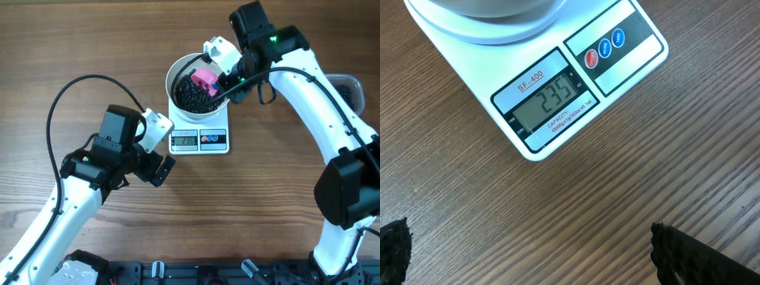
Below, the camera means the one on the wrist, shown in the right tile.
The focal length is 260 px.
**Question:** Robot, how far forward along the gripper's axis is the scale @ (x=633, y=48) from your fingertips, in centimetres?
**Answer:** About 15.1 cm

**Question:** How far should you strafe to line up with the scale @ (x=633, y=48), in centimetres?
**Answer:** 7.7 cm right

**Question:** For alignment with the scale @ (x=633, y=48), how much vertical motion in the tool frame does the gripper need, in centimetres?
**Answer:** 5.0 cm up

